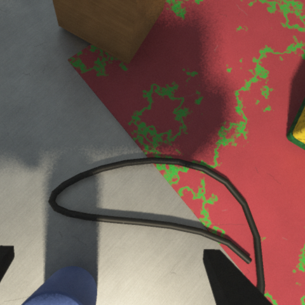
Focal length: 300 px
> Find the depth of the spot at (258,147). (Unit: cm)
About 20.9 cm.
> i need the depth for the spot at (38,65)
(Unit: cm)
About 20.1 cm.
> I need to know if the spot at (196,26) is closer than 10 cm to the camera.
No.
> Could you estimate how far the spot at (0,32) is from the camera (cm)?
About 20.2 cm.
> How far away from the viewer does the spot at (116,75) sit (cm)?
About 20.5 cm.
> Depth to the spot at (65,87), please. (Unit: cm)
About 20.0 cm.
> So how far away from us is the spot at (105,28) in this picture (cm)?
About 18.2 cm.
